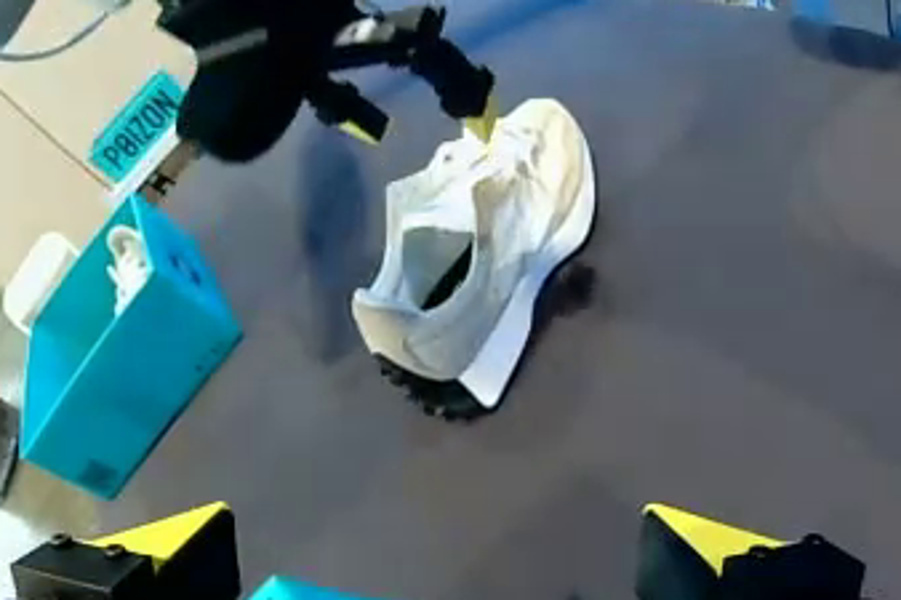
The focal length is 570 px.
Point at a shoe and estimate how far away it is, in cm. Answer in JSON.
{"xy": [494, 214], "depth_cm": 38.1}
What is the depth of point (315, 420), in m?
0.50
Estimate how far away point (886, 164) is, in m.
0.32
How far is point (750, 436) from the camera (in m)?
0.30
